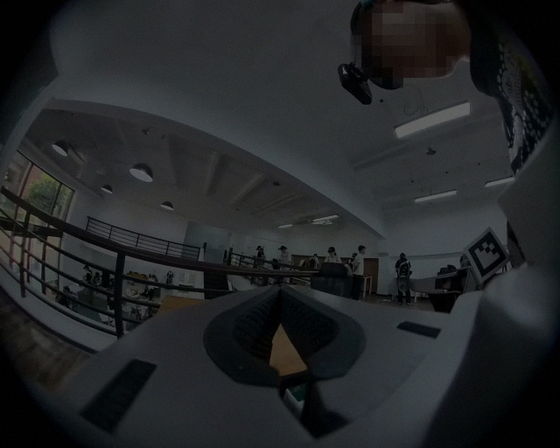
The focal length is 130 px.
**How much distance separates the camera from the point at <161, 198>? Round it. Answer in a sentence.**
The camera is 4.5 meters from the point at <161, 198>.

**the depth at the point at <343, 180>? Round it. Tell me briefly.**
About 2.6 meters.

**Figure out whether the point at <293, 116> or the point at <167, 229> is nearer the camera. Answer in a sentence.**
The point at <293, 116> is closest.

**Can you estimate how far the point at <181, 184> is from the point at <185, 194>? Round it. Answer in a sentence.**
That's roughly 0.5 meters.

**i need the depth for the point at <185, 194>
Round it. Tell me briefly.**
About 5.1 meters.

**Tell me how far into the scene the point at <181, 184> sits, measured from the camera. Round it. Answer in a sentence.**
It's roughly 5.1 meters from the lens.

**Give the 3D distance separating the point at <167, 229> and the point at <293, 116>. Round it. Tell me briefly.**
Estimated: 6.1 meters.

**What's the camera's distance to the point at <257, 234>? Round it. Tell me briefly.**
Somewhere near 5.9 meters.

